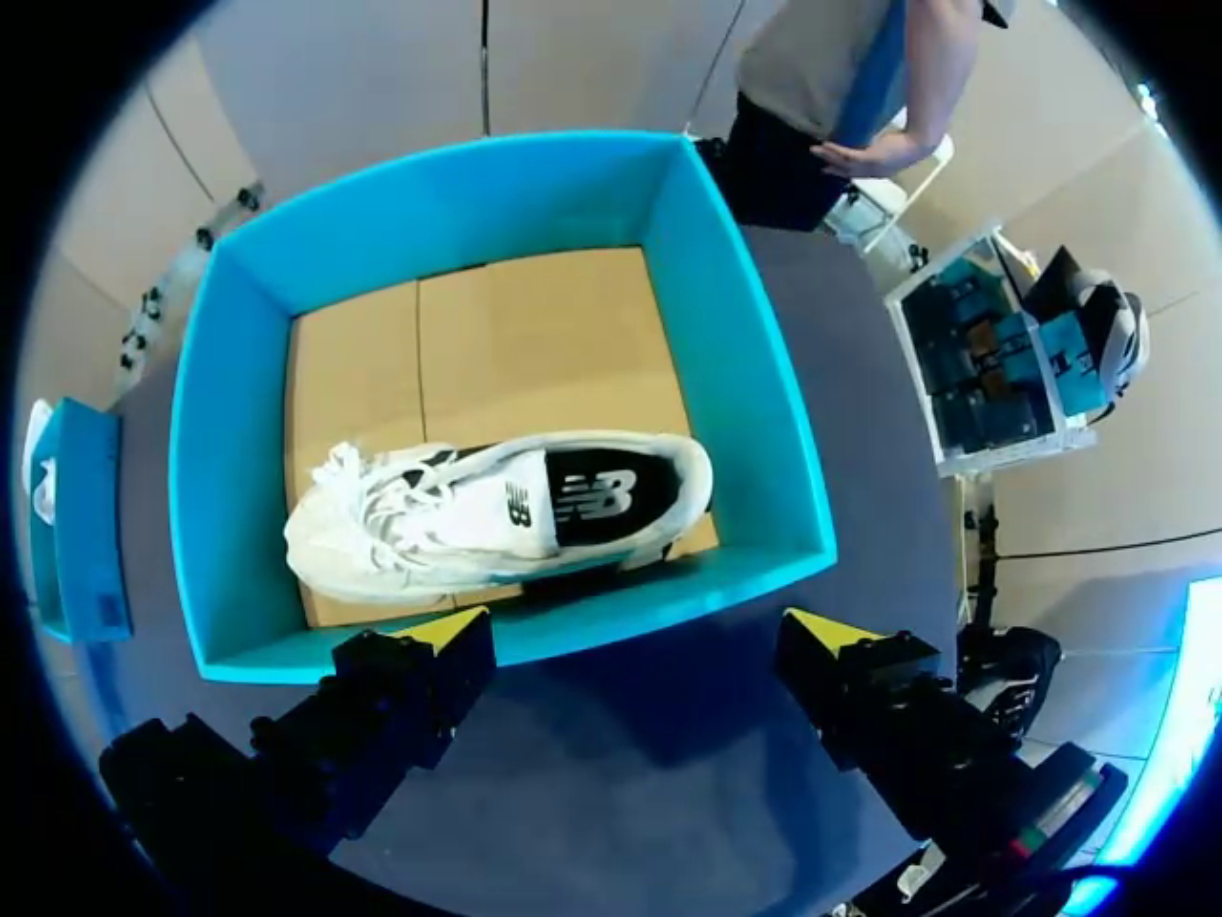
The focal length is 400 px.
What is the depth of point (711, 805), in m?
0.276
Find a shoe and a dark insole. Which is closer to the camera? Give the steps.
Shoe: pixel (426, 524), depth ≈ 18.9 cm
Dark insole: pixel (608, 491), depth ≈ 21.6 cm
Comparison: 18.9 < 21.6
Closer to the camera: shoe
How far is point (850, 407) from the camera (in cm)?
37.3
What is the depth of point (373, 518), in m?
0.187
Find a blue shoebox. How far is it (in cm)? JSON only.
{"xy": [455, 209], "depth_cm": 23.1}
